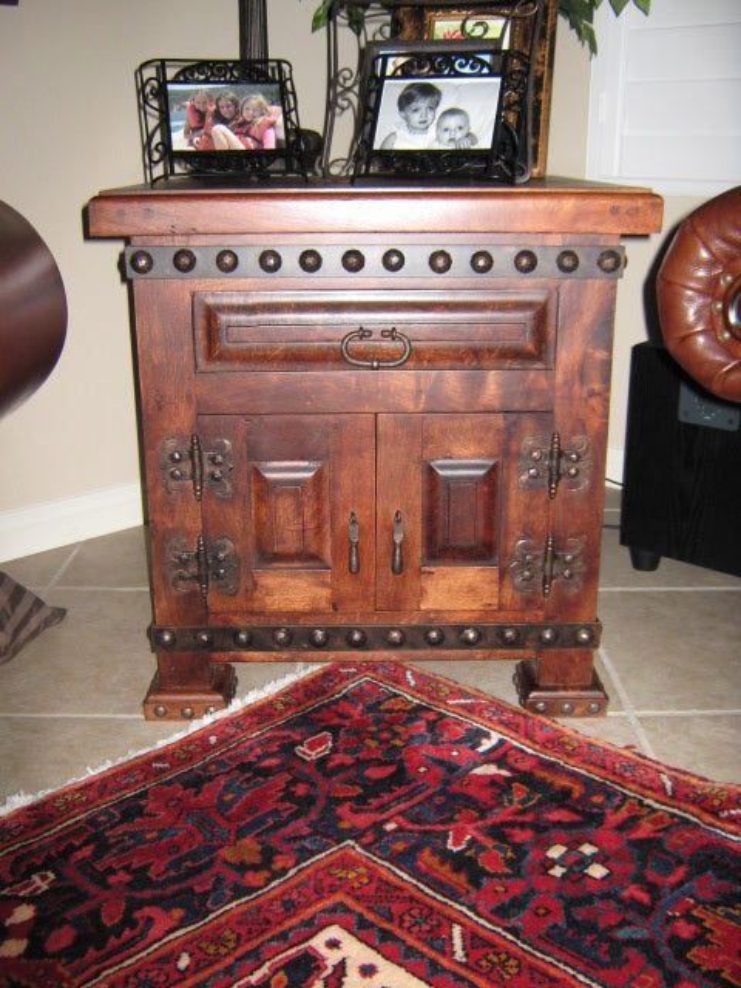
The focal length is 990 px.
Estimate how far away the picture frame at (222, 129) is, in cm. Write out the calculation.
Edge pixels: (138, 123), (300, 123)
True size ≈ 24.4 cm
Apparent size = 300 - 138 = 162 px
Distance = focal length * true size / apparent size = 990 * 24.4 / 162 = 149.1 cm
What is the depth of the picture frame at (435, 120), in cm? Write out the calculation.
Edge pixels: (354, 139), (517, 139)
True size ≈ 23.9 cm
Apparent size = 517 - 354 = 163 px
Distance = focal length * true size / apparent size = 990 * 23.9 / 163 = 145.2 cm
